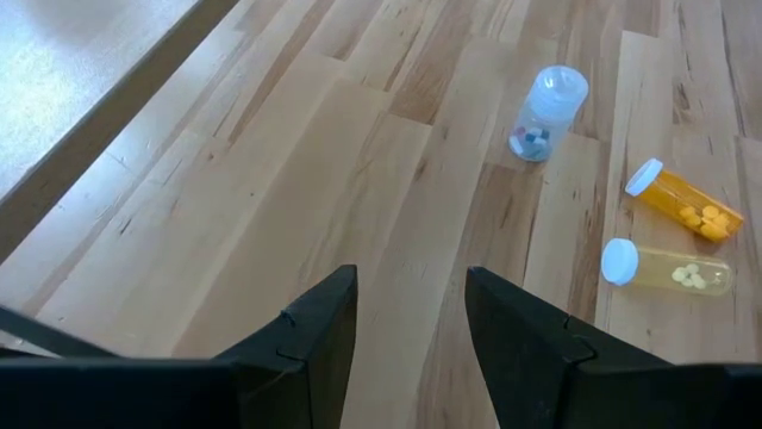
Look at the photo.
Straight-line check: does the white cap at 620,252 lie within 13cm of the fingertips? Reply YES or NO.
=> NO.
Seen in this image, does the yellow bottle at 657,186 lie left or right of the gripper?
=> Right.
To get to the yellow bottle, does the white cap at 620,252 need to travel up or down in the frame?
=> Up.
